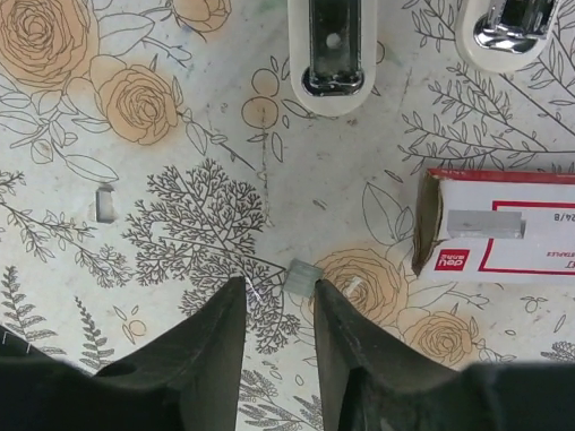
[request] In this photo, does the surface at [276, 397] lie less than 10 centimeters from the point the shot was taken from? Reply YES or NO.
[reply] NO.
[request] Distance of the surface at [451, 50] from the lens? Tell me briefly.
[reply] 14.7 centimeters from the camera.
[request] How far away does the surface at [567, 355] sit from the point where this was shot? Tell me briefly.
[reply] Roughly 17.9 centimeters from the viewpoint.
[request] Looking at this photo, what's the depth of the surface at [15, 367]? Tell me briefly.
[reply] Approximately 3.4 centimeters.
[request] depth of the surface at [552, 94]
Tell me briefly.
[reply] 15.0 centimeters.
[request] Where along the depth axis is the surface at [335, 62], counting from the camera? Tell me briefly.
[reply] Its depth is about 13.9 centimeters.
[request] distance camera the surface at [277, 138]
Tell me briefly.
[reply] The camera is 15.8 centimeters from the surface at [277, 138].
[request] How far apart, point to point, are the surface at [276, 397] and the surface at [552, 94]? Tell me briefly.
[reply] Estimated: 15.7 centimeters.
